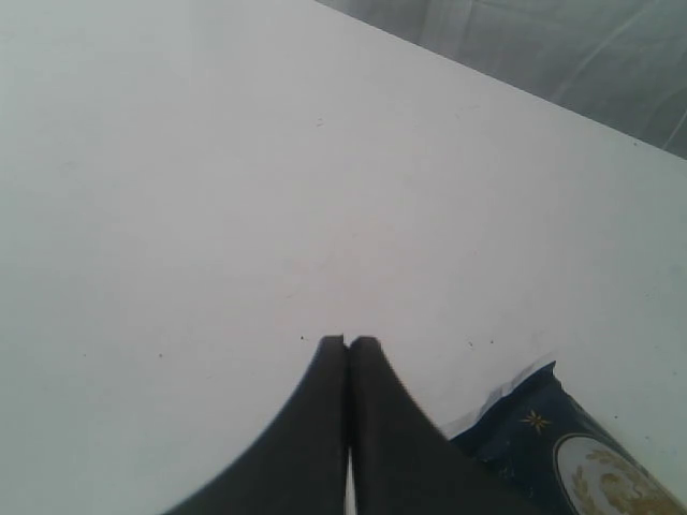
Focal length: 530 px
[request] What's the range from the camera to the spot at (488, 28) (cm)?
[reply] 78.5 centimeters.
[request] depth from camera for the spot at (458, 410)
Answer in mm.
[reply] 293 millimeters.
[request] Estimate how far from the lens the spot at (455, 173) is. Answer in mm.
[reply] 495 millimeters.
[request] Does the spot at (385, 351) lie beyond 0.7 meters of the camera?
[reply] No.
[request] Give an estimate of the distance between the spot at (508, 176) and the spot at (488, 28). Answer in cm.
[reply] 37.2 centimeters.
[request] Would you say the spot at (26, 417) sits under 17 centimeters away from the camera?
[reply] No.
